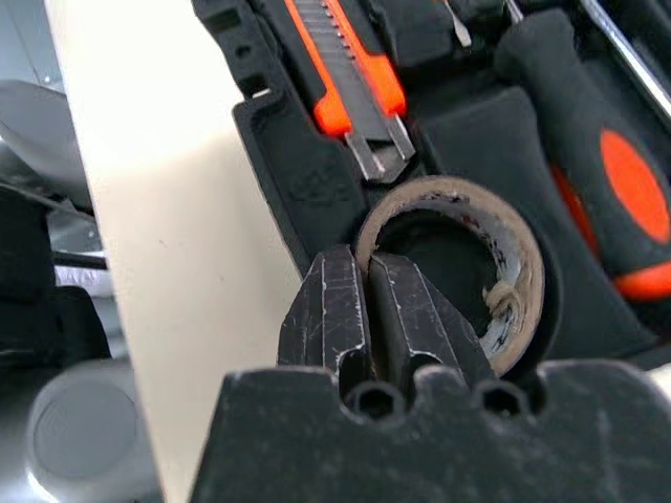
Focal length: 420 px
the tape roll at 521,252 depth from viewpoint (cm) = 9.9
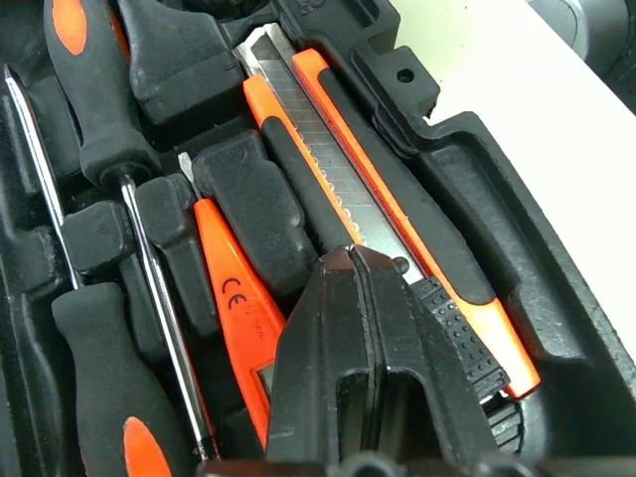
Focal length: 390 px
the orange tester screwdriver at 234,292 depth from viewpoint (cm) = 10.4
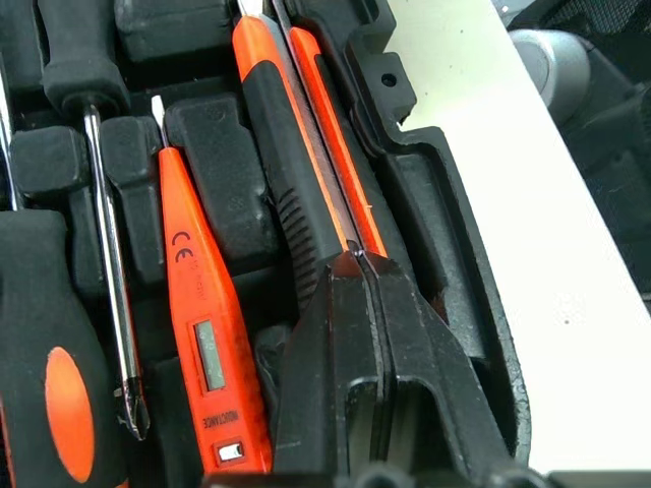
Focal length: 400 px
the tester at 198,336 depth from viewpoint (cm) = 10.2
